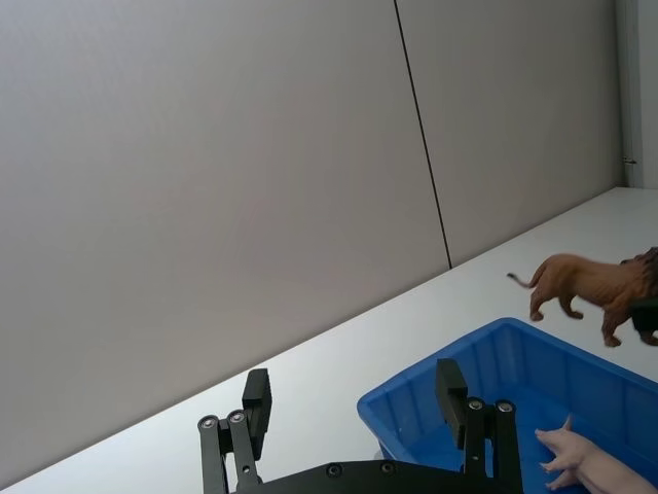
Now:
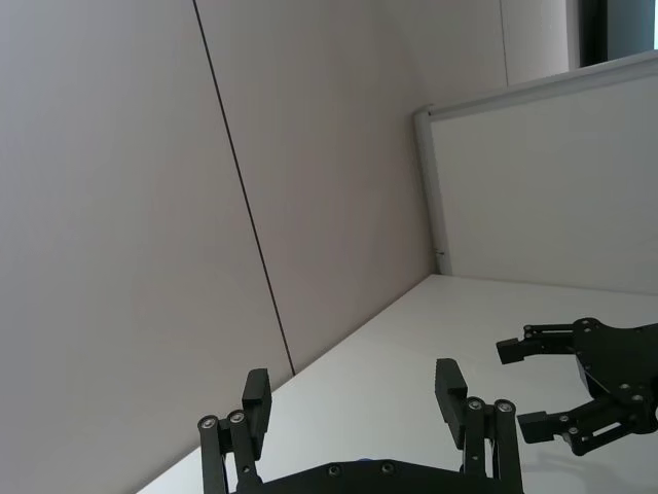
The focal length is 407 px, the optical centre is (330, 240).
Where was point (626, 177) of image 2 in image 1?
out of view
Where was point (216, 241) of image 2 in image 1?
[386, 134]
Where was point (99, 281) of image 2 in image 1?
[294, 162]
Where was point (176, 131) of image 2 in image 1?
[355, 30]
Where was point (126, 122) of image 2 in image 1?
[315, 25]
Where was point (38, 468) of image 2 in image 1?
[256, 295]
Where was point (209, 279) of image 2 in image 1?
[379, 168]
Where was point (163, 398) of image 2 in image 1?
[339, 264]
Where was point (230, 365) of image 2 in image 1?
[394, 248]
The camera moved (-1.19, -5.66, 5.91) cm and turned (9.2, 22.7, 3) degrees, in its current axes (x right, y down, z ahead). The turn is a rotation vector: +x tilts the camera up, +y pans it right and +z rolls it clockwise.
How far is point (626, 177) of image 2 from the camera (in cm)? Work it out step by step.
In image 1: out of view, so can't triangulate
Estimated depth ≈ 58.9 cm
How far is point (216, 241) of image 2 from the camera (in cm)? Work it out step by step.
In image 1: (386, 134)
Lens distortion: small
Without the rotation = (386, 134) rotated by (-9.2, -22.7, -3) degrees = (218, 202)
Disparity in y = 202 - 241 = -39 px
Pixels from centre = 202 - 240 = -38 px
Depth = (focal length · move down - pixels from centre · move ahead) / disparity = (407 · (-5.66) - (-38) · 5.91) / (-39) = (-2303.62 - (-224.58)) / (-39) = -2079.04 / (-39) = 53.3 cm
